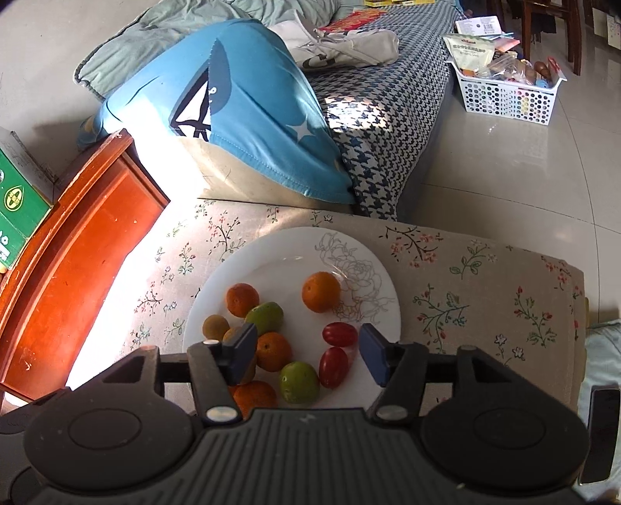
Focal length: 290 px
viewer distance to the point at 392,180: 42.3 centimetres
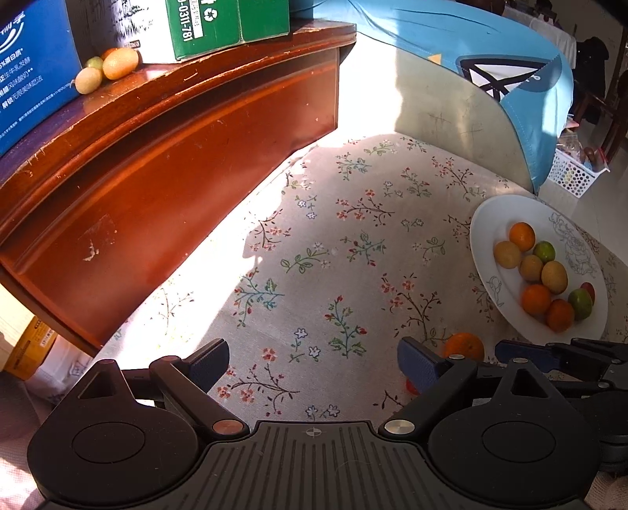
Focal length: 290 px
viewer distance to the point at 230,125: 24.6 centimetres
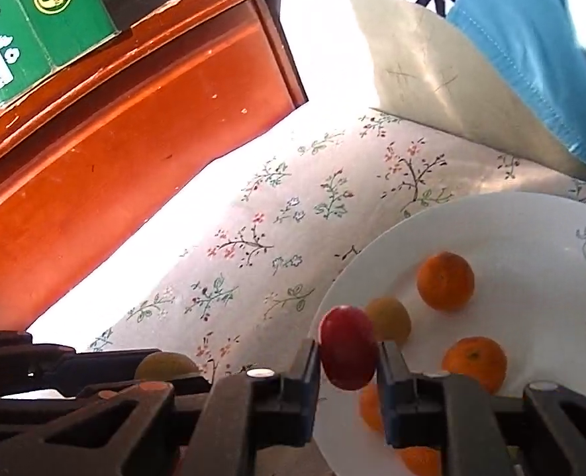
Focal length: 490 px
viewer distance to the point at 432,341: 25.3 centimetres
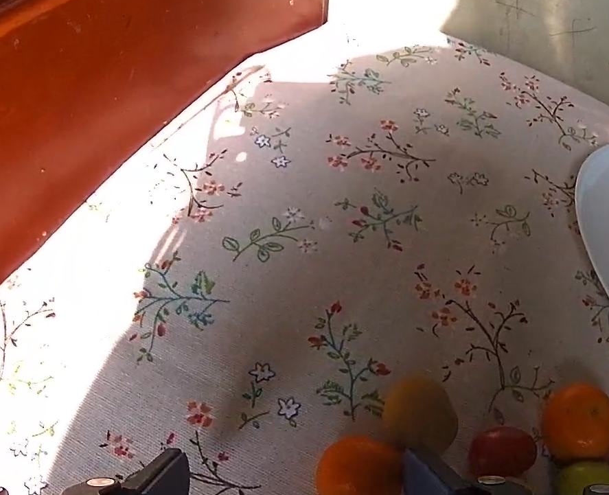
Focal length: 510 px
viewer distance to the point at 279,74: 33.7 centimetres
